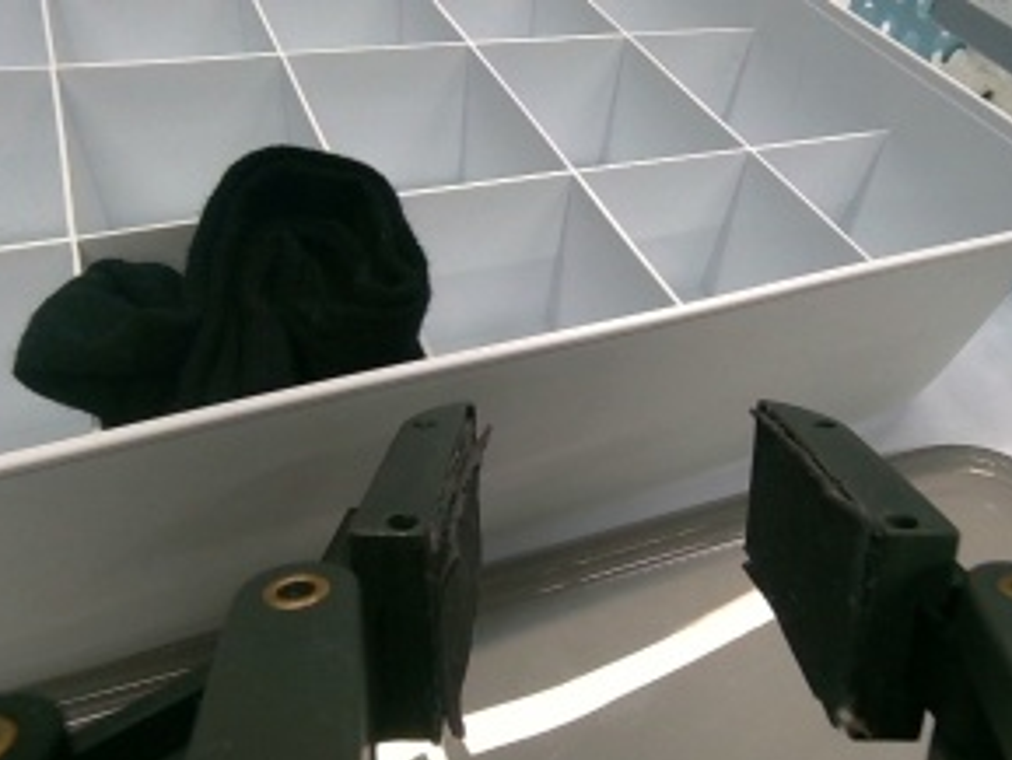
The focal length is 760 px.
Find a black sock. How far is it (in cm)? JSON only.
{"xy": [260, 285], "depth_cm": 14.8}
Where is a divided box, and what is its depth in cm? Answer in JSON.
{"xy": [775, 334], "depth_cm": 16.3}
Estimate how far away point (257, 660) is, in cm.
6.1
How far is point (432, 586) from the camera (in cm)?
7.4
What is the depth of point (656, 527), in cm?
20.0
